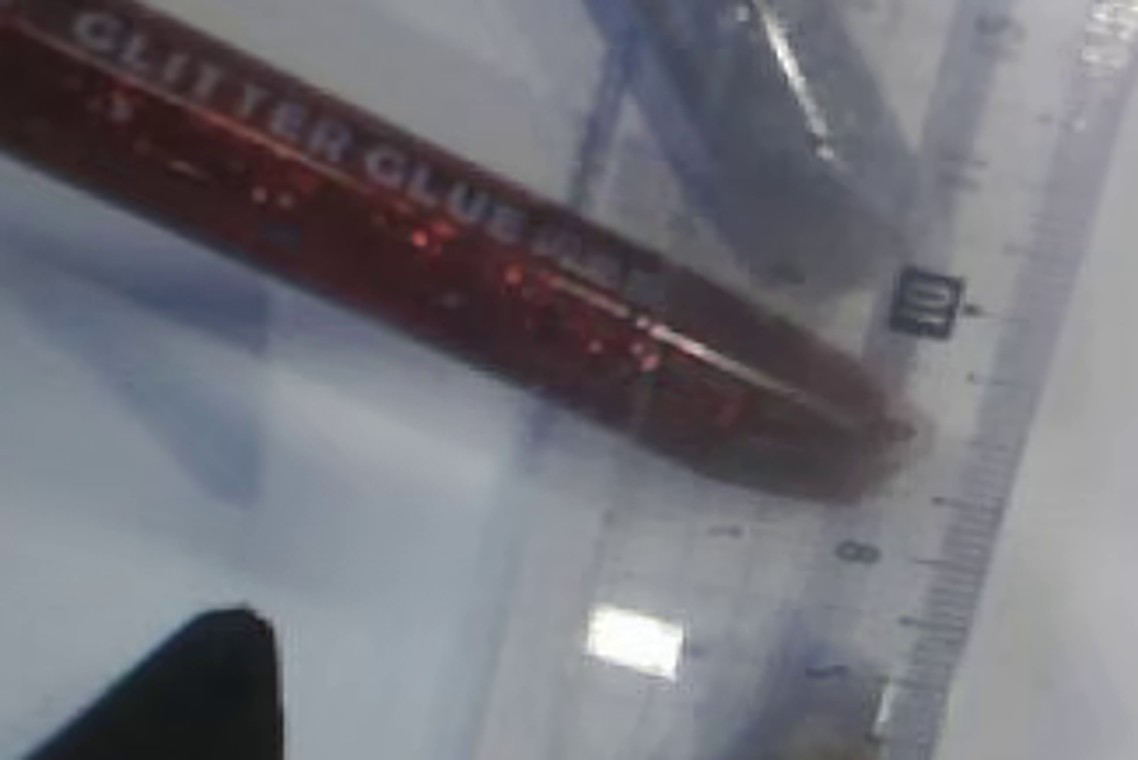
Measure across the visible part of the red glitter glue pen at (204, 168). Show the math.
Actual size ≈ 1.3 cm
Edges: (176, 228), (256, 60)
Size in the image = √((256 - 176)² + (228 - 60)²) = 186 px
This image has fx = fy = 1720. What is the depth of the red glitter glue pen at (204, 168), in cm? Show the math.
Depth = focal length · actual size / size in the image = 1720 · 1.3 / 186 = 12.0 cm
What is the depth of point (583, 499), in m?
0.140
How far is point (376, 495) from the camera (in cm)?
14.0
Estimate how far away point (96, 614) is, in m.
0.141
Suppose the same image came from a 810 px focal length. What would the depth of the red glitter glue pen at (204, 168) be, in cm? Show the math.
Depth = focal length · actual size / size in the image = 810 · 1.3 / 186 = 5.7 cm
